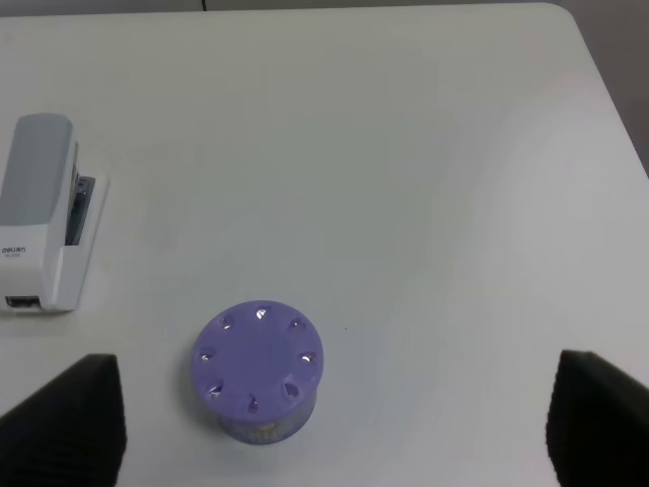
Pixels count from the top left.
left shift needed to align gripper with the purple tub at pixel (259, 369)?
Yes

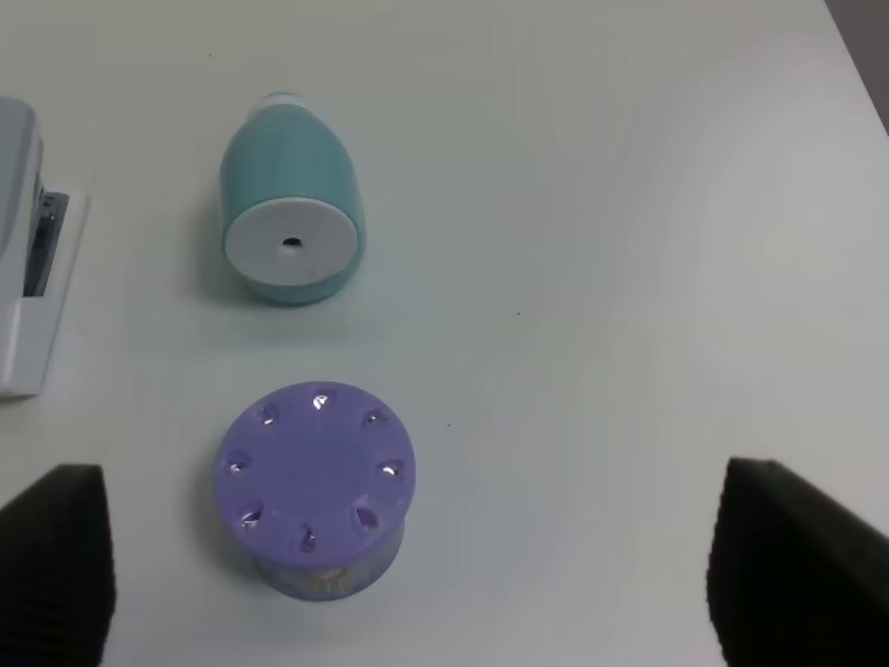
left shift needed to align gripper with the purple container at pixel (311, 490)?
Yes

